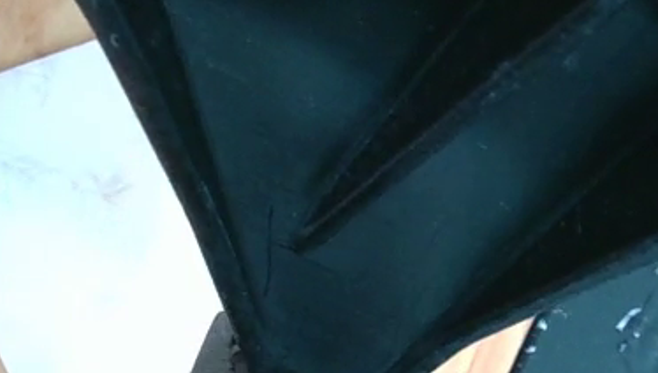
I'm trying to tell which is farther from the camera, the point at (646, 342) or the point at (379, 266).
Answer:
the point at (646, 342)
If you stretched a string from the point at (512, 356) straight to the point at (379, 266), how long would it be?
Answer:
23.6 cm
Estimate the camera's range to the point at (352, 361).
Answer:
9.2 cm
How much distance separates the camera from the point at (579, 312)?
Answer:
30.8 cm
